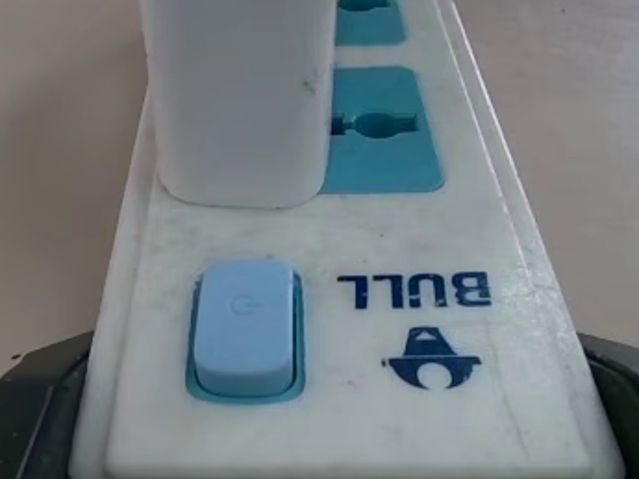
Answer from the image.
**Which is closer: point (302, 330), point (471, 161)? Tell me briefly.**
Point (302, 330), it seems.

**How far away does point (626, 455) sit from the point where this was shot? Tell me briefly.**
It's about 3 inches away.

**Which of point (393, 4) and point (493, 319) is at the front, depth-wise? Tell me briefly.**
It's point (493, 319).

